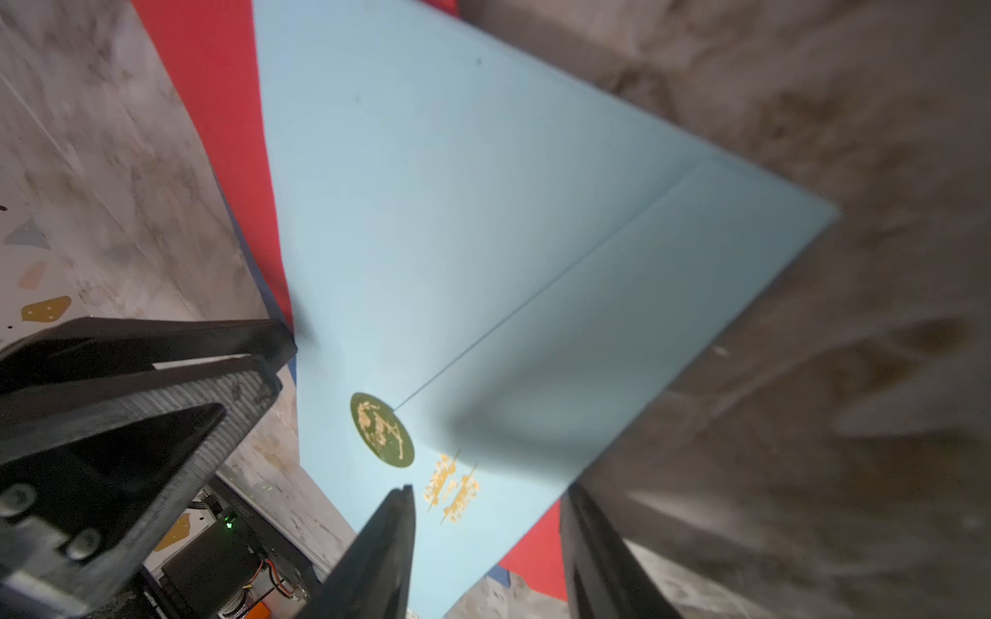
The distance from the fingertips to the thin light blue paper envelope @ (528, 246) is 6.8 centimeters.
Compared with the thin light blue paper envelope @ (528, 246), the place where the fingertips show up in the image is lower.
